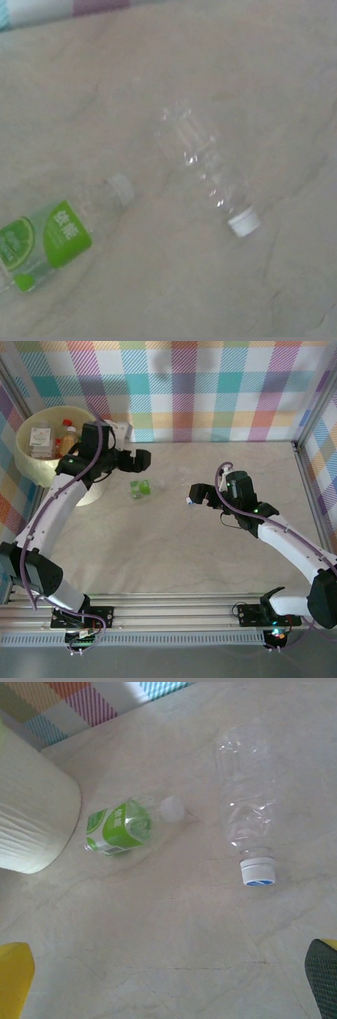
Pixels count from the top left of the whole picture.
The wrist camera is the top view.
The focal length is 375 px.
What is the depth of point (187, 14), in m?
0.571
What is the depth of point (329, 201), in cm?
46.6
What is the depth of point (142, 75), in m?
0.499
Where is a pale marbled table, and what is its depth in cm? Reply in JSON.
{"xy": [307, 86], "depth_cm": 55.1}
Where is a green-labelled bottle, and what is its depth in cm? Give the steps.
Location: (49, 243)
Edge pixels: (38, 210), (71, 260)
Size in the image = √((71 - 38)² + (260 - 210)²) = 60 px
Physical size ≈ 5.5 cm
Depth = focal length × physical size / size in the image = 375 × 5.5 / 60 = 34.4 cm
